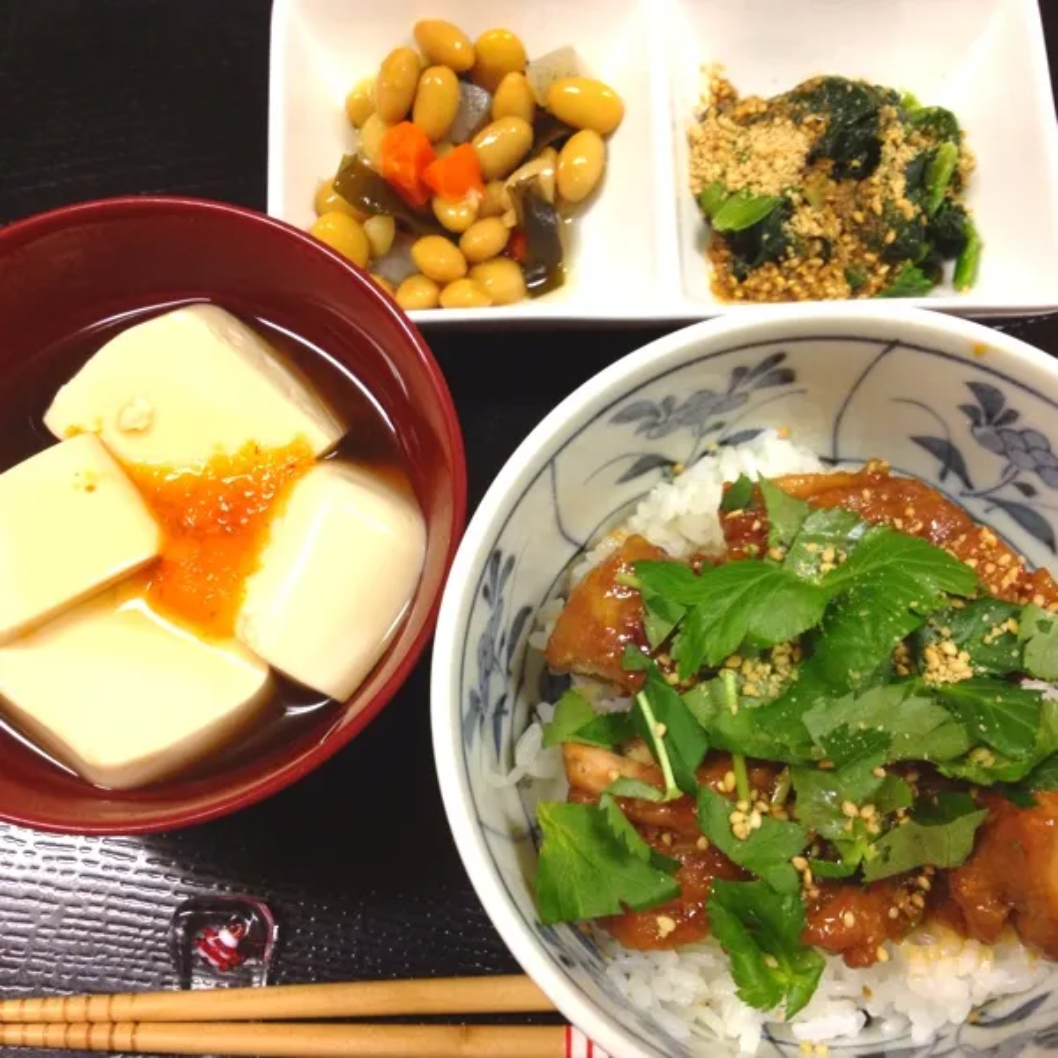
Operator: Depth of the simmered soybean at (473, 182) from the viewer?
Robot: Close to 37.5 centimeters.
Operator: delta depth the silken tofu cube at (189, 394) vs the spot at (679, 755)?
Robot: My estimate is 4.9 centimeters.
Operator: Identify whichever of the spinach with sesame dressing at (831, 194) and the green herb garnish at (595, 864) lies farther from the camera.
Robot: the spinach with sesame dressing
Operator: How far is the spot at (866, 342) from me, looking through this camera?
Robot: The depth is 27.9 centimeters.
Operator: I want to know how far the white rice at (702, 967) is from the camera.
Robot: 28.0 centimeters, roughly.
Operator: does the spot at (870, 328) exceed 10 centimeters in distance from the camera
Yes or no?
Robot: Yes.
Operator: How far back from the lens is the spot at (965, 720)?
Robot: Approximately 26.2 centimeters.
